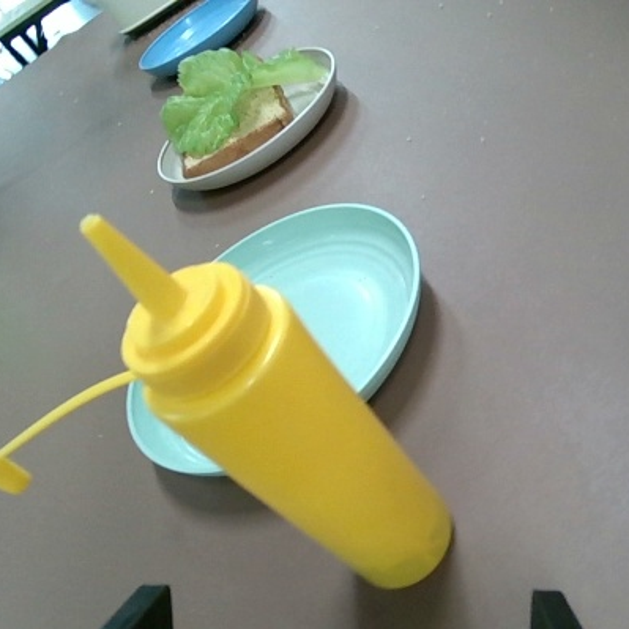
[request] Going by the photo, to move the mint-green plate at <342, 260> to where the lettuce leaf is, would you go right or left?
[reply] left
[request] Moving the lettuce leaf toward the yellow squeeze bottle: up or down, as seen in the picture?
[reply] down
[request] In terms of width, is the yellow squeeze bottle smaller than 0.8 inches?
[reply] No
